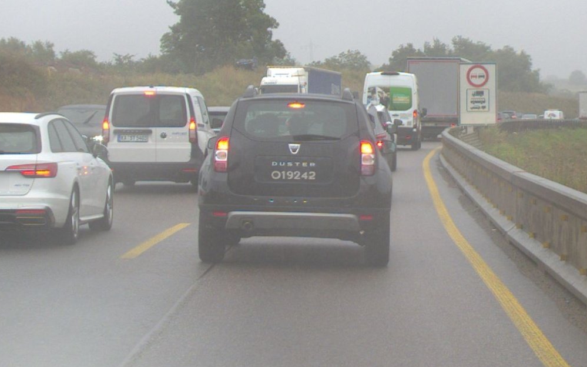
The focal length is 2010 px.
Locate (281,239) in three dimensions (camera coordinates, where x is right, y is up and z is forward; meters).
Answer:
(-0.11, -0.50, 18.17)

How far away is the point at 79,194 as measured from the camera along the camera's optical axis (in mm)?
20644

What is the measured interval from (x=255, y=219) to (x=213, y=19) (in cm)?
183

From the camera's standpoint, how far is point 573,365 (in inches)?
467

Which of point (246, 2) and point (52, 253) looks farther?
point (52, 253)

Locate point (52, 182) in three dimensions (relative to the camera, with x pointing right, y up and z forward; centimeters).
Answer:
(-243, 1, 2032)

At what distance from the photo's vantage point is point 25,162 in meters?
20.2

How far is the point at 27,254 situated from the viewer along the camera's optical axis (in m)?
20.2

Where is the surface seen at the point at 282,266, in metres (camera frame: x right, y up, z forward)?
(-0.10, -0.74, 18.16)

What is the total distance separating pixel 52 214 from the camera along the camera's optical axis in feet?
66.3

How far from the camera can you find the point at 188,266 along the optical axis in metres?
18.2

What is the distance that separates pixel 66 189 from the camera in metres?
20.4

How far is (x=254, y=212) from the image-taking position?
18.1 metres

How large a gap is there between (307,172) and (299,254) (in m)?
0.74

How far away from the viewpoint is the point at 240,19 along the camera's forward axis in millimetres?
18093

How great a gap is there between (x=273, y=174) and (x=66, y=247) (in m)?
3.12

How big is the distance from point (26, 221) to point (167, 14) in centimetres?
317

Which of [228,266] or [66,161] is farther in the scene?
[66,161]

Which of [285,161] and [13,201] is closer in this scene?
[285,161]

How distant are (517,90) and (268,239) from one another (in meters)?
46.4

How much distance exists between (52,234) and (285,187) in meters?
3.21
